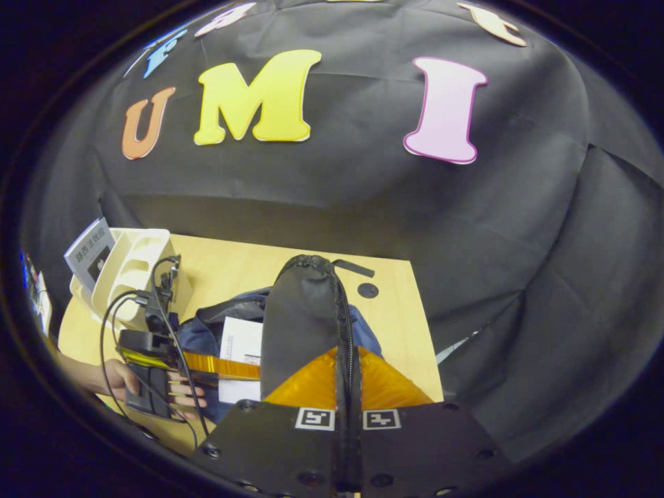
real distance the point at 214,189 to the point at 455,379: 48.7 inches
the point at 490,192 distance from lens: 17.5 inches
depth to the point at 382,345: 16.9 inches
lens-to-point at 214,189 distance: 23.7 inches
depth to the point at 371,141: 17.9 inches
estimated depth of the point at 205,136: 20.0 inches
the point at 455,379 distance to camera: 29.1 inches
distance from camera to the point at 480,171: 16.6 inches
